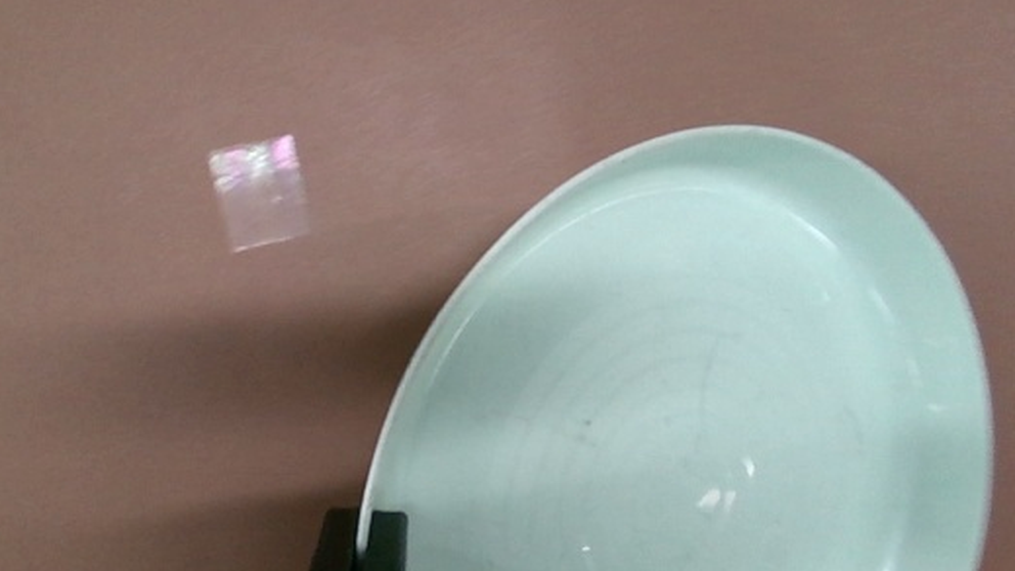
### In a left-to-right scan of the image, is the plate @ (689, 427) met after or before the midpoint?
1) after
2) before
1

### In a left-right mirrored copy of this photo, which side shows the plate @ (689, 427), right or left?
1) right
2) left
2

